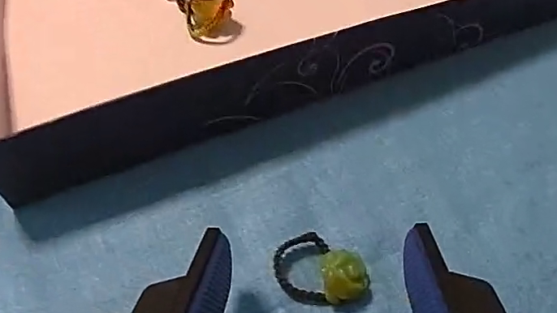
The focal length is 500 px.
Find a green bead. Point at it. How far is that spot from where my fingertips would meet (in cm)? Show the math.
Where the fingertips would meet: pixel (315, 242), depth ≈ 13.1 cm
Green bead: pixel (343, 272), depth ≈ 13.0 cm
Forward = object depth - fingertip depth = 13.0 - 13.1 = -0.1 cm
Right of the fingertips ≈ 0.8 cm
Down from the fingertips ≈ 0.8 cm
Distance = √(forward² + right² + down²) = √((-0.1)² + 0.8² + 0.8²) = 1.1 cm
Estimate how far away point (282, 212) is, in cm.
15.3
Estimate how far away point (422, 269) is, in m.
0.10
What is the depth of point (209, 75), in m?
0.15
